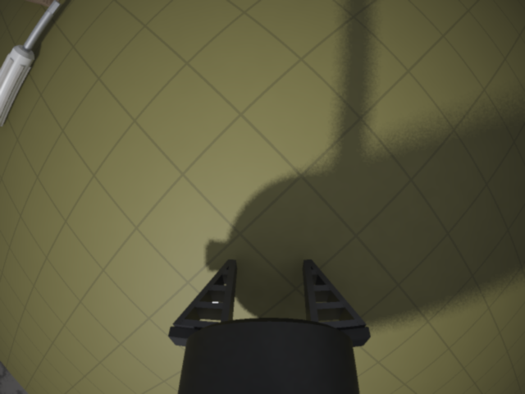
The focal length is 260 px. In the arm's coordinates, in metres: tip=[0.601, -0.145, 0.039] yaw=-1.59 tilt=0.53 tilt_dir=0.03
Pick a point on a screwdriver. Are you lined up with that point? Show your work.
Screwdriver: at (20, 63)
Going straight down, the gripper lands at: (270, 262)
Offset right in the image ≈ -0.190 m
Offset up in the image ≈ 0.143 m
Image right, in the arm's axes = (cos(yaw), sin(yaw)) = (cos(-1.59), sin(-1.59)) = (-0.019, -1.000)
Image up, in the arm's axes = (-sin(yaw), cos(yaw)) = (1.000, -0.019)
Move = offset right × image right + offset up × image up = -0.190 × (-0.019, -1.000) + 0.143 × (1.000, -0.019) = (0.147, 0.187) m
Target = tip + move = (0.601, -0.145) + (0.147, 0.187) = (0.748, 0.042) m
Length of the move = √(0.147² + 0.187²) = 0.238 m
Lined up (within 0.02 m)? 0.238 ≥ 0.02, so no
